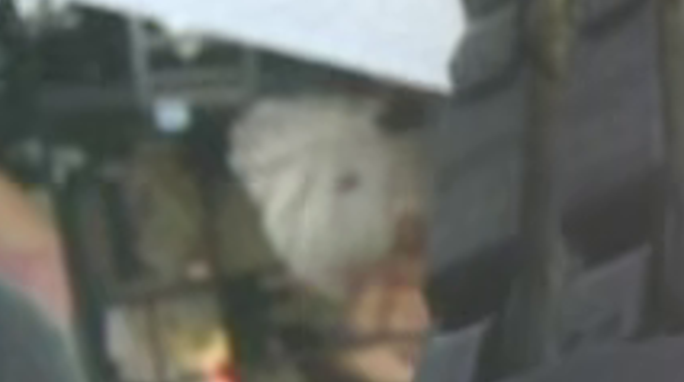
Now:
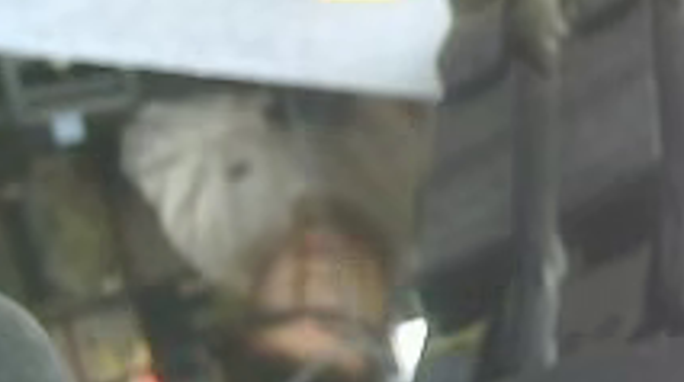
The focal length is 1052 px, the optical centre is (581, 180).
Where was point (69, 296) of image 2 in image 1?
[155, 278]
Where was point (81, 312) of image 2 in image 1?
[165, 295]
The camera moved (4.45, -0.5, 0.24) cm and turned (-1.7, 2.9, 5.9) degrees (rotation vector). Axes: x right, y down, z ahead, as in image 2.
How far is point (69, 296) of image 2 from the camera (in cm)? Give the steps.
Match in image 1: (155, 278)
Lens distortion: small
Corrected for the turn = (155, 278) rotated by (1.7, -2.9, -5.9) degrees = (104, 295)
Shift in x = 104 − 69 = 35 px
Pixels from centre = 104 − 581 = -477 px
Depth = (focal length × move right − pixels from centre × move ahead) ÷ shift = (1052 × 4.45 − (-477) × 0.24) ÷ 35 = (4681.4 − (-114.48)) ÷ 35 = 4795.88 ÷ 35 = 137.0 cm
